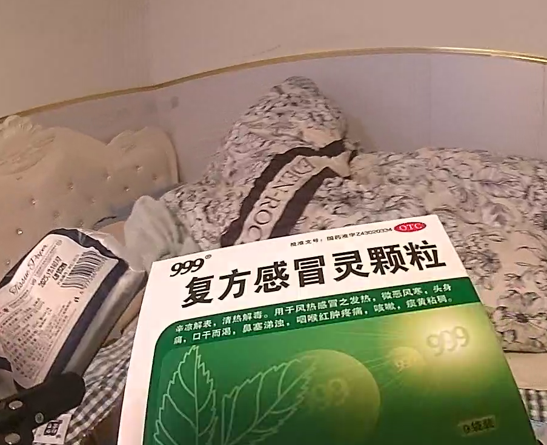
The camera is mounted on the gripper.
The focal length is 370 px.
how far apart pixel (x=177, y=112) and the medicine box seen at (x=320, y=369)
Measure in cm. 189.4 centimetres
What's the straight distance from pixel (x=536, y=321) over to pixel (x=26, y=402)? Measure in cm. 65.5 centimetres
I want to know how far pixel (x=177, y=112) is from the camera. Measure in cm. 180.4 centimetres
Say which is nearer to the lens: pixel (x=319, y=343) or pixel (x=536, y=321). pixel (x=319, y=343)
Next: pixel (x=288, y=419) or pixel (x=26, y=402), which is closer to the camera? pixel (x=288, y=419)
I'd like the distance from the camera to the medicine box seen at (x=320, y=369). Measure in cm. 7.7 centimetres
